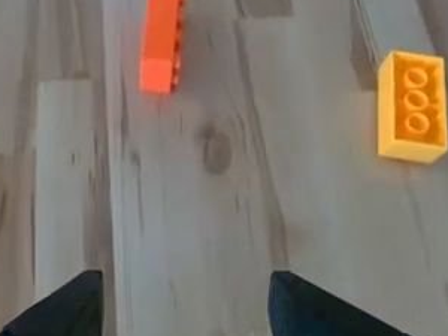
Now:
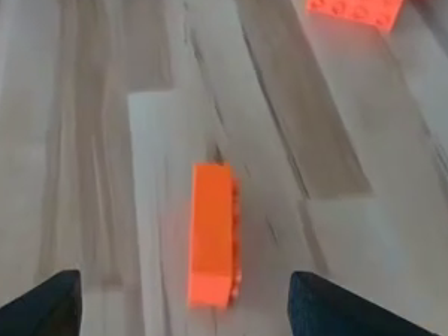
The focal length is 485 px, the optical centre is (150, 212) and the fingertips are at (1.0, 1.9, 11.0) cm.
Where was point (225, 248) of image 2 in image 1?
[169, 43]
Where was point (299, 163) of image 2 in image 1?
out of view
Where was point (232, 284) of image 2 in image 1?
[173, 73]
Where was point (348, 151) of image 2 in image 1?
out of view
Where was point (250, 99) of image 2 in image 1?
out of view
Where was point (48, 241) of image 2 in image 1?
[31, 42]
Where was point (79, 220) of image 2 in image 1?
[56, 27]
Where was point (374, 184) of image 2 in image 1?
[297, 10]
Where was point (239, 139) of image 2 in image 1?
out of view
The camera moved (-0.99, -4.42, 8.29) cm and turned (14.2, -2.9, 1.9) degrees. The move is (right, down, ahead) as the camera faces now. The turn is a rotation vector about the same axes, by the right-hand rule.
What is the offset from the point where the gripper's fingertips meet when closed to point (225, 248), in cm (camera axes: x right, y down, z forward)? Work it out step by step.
Match in image 1: (169, 43)
Lens distortion: small
Without the rotation = (169, 43) rotated by (-14.2, 2.9, -1.9) degrees = (189, 168)
Shift in y = 168 - 248 = -80 px
Pixels from centre = 168 - 212 = -44 px
Depth = (focal length * move down - pixels from centre * move ahead) / shift = (485 * (-4.42) - (-44) * 8.29) / (-80) = (-2143.7 - (-364.76)) / (-80) = -1778.94 / (-80) = 22.2 cm
Right of the camera = (x - centre x) * depth / focal length = (225 - 150) * 22.2 / 485 = 3.4 cm
Down from the camera = (y - centre y) * depth / focal length = (248 - 212) * 22.2 / 485 = 1.6 cm
From the fingertips = (right, down, depth) - fingertips = (3.4, 1.6, 22.2) - (1.0, 1.9, 11.0) = (2.4, -0.3, 11.2) cm
Would the fingertips close on that exact spot? no
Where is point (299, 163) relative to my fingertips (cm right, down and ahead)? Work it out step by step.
Match in image 1: out of view, so can't triangulate
Depth ≈ 28.5 cm
Right of the camera = (x - centre x) * depth / focal length = (299 - 150) * 28.5 / 485 = 8.8 cm
Down from the camera = (y - centre y) * depth / focal length = (163 - 212) * 28.5 / 485 = -2.9 cm
From the fingertips = (right, down, depth) - fingertips = (8.8, -2.9, 28.5) - (1.0, 1.9, 11.0) = (7.8, -4.8, 17.5) cm
Would the fingertips close on that exact spot? no
